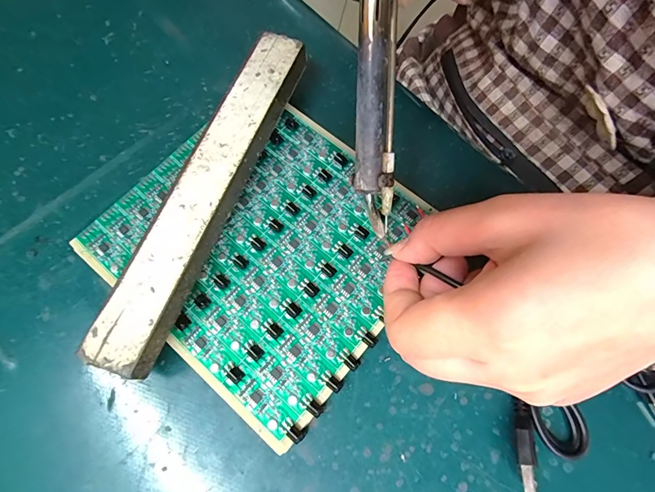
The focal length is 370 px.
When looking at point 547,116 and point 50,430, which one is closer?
point 50,430

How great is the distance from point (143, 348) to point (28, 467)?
8.5 centimetres

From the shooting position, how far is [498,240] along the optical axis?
0.144 m

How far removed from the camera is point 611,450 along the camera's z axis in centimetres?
17.2

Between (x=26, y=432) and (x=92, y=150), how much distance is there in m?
0.155

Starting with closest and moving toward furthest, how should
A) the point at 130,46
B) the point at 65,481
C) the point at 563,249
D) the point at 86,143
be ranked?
the point at 563,249, the point at 65,481, the point at 86,143, the point at 130,46

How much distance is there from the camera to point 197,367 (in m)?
0.179

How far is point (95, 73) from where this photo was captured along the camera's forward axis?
247mm

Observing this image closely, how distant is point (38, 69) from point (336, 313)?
0.254 meters

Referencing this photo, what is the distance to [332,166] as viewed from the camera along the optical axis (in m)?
0.215

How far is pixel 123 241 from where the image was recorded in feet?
0.656

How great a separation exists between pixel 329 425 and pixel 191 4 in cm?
28.8

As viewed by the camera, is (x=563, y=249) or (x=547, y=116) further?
(x=547, y=116)

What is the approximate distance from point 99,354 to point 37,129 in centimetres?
16.0

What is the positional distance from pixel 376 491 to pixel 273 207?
0.479ft

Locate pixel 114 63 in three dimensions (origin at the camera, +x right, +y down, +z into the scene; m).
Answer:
(-0.143, -0.122, 0.251)

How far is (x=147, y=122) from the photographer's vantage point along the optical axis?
0.768ft

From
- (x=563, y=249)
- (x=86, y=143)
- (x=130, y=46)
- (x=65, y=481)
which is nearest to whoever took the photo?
(x=563, y=249)

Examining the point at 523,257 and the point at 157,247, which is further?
the point at 157,247

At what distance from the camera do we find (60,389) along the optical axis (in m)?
0.183

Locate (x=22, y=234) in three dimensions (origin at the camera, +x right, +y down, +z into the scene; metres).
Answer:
(-0.169, -0.007, 0.208)

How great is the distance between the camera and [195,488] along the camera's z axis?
0.553 ft

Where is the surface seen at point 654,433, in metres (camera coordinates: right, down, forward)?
(0.152, 0.087, 0.174)
